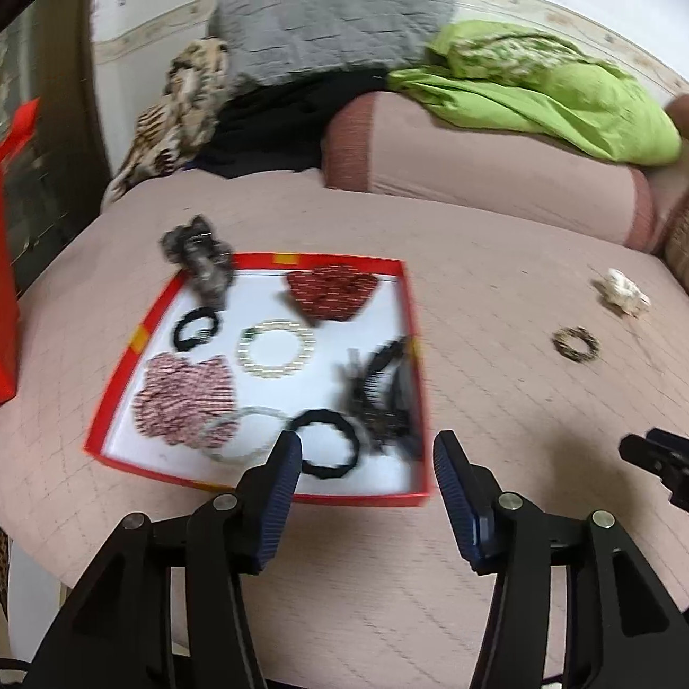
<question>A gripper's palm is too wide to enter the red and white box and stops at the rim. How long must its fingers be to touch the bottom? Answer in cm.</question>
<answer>2.0 cm</answer>
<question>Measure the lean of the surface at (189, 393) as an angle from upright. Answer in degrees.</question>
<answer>72 degrees</answer>
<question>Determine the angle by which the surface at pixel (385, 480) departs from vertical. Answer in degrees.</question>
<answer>88 degrees</answer>
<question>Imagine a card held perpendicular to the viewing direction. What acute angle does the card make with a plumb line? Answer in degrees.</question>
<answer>47 degrees</answer>
